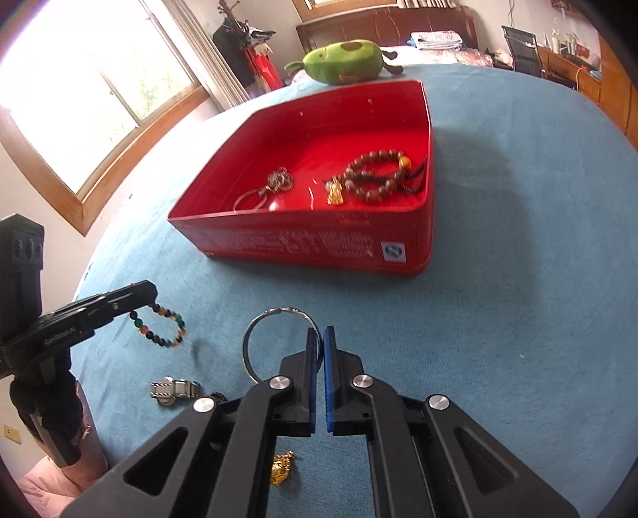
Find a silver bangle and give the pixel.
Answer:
(275,338)

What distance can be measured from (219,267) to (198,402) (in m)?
0.203

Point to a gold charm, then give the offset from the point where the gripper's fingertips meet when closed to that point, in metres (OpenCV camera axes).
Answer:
(282,467), offset (-0.026, 0.097, -0.003)

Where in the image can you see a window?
(80,99)

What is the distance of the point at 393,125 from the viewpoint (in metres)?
0.271

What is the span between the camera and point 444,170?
210 mm

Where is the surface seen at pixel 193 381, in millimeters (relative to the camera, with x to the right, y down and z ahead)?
(-114, 100, 186)

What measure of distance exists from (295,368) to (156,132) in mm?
1865

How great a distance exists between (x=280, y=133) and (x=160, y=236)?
26.0cm

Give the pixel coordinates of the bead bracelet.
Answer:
(161,326)

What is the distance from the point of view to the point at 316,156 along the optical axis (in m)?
0.293

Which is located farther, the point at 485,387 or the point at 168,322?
the point at 168,322

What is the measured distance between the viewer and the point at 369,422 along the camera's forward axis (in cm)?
6.5

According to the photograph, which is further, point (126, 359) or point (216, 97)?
point (216, 97)

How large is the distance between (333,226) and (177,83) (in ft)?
7.314

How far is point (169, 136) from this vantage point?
1309mm

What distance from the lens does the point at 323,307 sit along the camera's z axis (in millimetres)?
183

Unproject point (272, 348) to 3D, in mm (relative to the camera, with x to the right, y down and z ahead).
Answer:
(-36, 59, 181)

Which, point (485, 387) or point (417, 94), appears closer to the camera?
point (485, 387)

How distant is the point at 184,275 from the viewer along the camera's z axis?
266mm

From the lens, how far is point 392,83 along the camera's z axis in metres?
0.220
